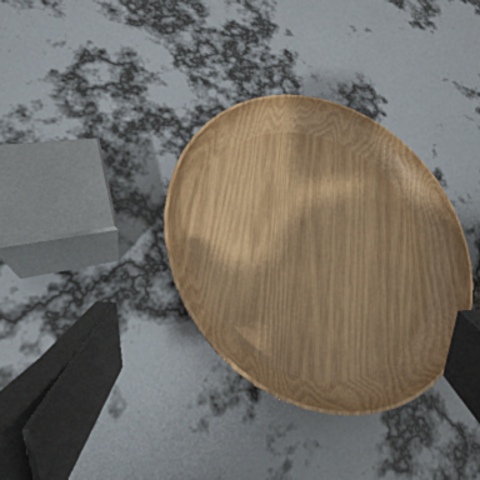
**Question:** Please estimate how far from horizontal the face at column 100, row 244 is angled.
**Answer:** around 90 deg

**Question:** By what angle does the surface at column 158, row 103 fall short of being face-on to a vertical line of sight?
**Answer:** around 0 deg

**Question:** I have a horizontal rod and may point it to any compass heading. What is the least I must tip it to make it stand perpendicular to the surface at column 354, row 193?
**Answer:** around 90 deg

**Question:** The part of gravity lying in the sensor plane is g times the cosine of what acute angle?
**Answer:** around 63 deg

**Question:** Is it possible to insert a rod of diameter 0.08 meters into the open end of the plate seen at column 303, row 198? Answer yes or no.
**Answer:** yes

